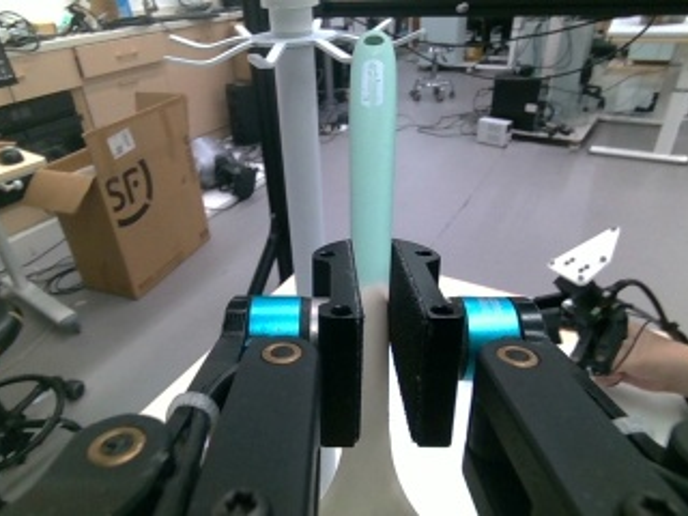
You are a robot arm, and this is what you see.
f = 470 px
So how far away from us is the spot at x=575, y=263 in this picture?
0.50 m
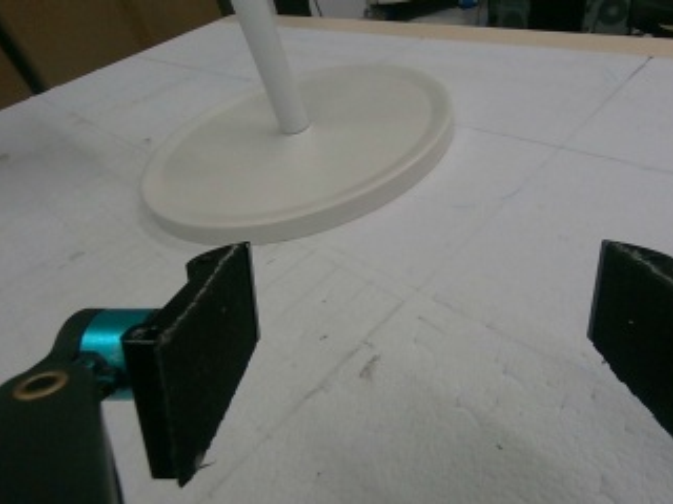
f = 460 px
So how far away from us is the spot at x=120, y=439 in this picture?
0.17 m
